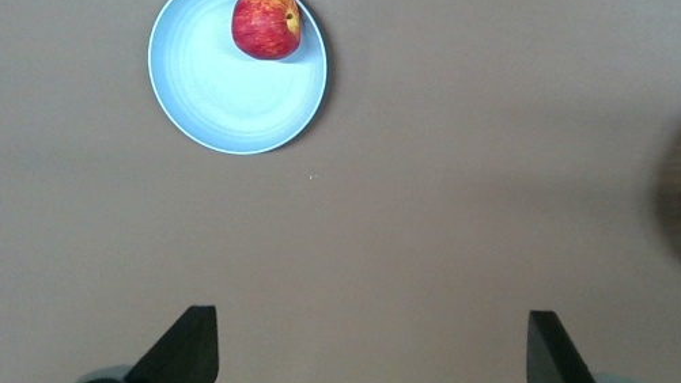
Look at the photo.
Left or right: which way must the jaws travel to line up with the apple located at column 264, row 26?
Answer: left
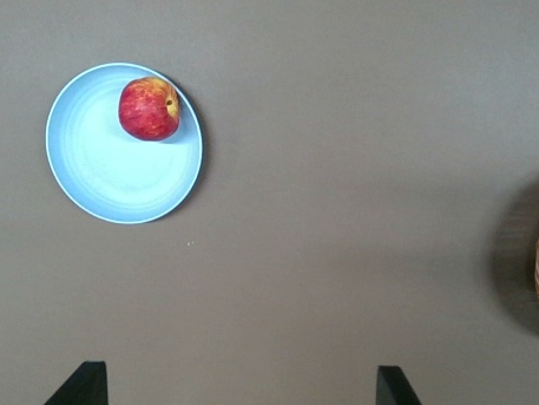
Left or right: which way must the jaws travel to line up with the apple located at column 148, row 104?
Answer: left
